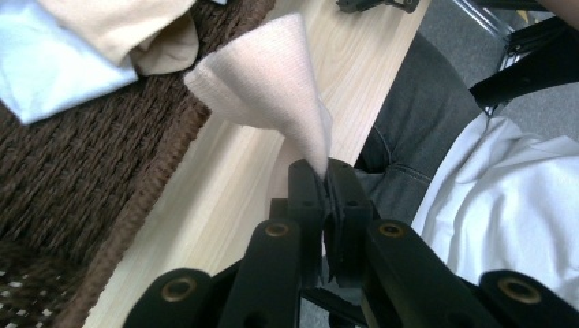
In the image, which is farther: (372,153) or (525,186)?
(372,153)

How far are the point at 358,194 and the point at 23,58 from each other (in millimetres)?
247

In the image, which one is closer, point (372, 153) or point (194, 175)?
point (194, 175)

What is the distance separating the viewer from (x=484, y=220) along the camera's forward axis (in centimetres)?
38.0

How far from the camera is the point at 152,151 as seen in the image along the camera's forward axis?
0.243 m

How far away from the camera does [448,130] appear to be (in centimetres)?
43.6

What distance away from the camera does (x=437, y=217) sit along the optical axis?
1.291 feet

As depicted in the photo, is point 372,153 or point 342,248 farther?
point 372,153

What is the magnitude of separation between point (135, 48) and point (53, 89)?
6.3 centimetres

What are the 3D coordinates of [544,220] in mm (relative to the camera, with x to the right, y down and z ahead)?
(308, 68, 356)

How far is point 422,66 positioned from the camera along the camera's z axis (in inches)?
17.47

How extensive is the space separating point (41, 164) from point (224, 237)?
5.89 inches

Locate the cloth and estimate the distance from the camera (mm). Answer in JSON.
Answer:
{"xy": [273, 88], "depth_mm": 91}

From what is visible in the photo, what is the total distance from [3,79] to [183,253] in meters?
0.178

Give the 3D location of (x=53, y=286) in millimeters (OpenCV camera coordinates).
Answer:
(-147, 76, 183)

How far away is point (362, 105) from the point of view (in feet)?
1.022

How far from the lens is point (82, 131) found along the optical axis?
226mm

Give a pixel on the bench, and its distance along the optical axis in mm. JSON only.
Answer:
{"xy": [239, 185], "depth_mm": 272}

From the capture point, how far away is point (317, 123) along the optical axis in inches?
4.06
